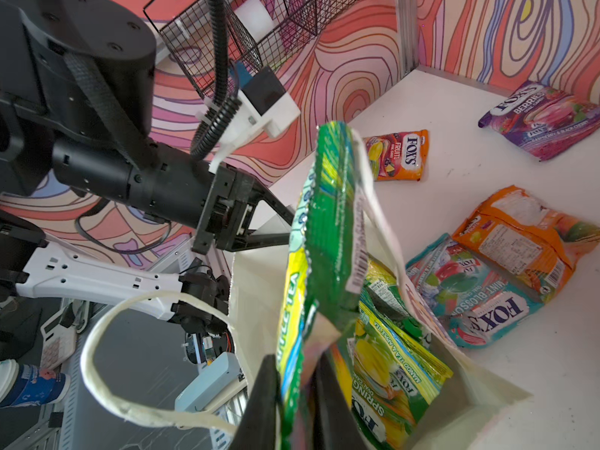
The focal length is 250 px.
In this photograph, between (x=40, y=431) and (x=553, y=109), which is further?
(x=40, y=431)

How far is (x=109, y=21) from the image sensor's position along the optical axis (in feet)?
0.45

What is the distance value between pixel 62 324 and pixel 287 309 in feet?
3.04

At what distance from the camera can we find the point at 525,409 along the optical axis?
0.31m

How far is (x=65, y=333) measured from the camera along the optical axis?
0.69 meters

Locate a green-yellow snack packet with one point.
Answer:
[320,218]

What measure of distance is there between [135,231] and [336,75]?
0.67 m

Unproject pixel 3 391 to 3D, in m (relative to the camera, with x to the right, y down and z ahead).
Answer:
(-0.611, 0.322, 0.496)

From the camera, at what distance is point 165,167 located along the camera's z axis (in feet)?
0.64

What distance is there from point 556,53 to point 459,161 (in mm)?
232

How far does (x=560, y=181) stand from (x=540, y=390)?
0.31 metres

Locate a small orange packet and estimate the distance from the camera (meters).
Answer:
(398, 156), 0.548 meters

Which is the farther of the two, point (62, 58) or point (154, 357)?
point (154, 357)

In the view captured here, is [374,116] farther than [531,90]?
Yes

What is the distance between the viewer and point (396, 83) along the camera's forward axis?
78.6 centimetres

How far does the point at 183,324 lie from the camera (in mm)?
429

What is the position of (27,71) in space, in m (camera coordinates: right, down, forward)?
(-0.144, -0.077, 0.128)

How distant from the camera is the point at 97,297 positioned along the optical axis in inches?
14.50

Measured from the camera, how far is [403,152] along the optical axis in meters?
0.55
